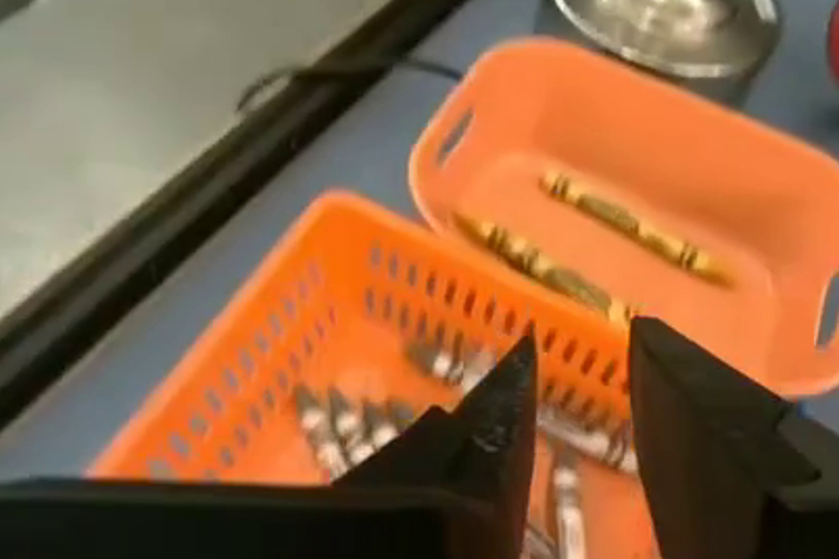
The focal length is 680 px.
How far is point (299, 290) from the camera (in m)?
0.210
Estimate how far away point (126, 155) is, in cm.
125.9
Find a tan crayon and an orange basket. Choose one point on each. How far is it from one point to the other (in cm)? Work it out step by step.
Tan crayon: at (679, 251), depth ~ 28.0 cm
Orange basket: at (549, 109), depth ~ 28.4 cm
Difference in the image plane ~ 8.0 cm
Depth difference = 28.4 - 28.0 = 0.4 cm
Straight-line distance = sqrt(difference in the image plane**2 + depth difference**2) = sqrt(8.0**2 + 0.4**2) = 8.0 cm
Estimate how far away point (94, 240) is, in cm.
23.8
